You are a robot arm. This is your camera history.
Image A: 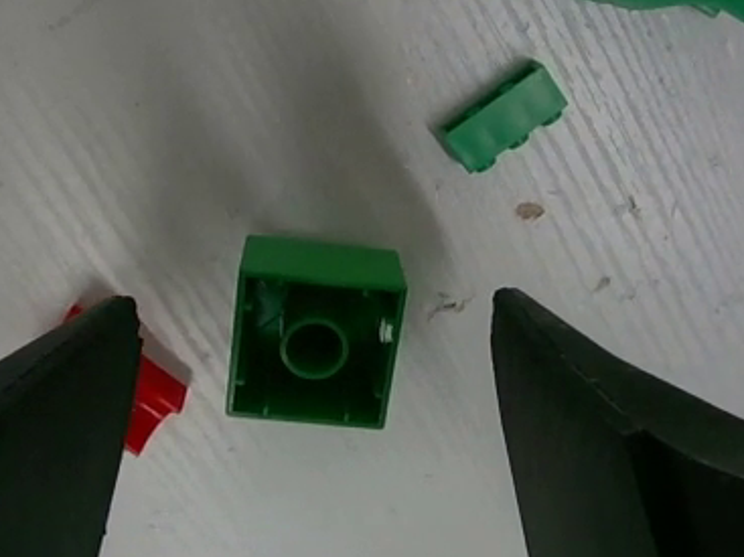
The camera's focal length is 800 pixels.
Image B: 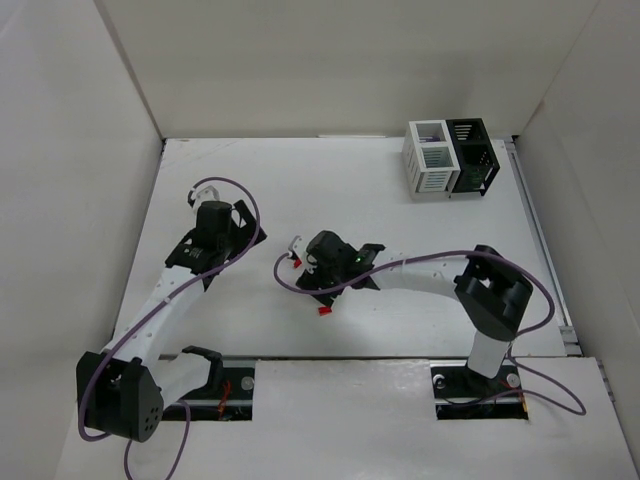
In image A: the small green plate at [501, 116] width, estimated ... 12 millimeters.
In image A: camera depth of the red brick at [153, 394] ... 174 millimeters.
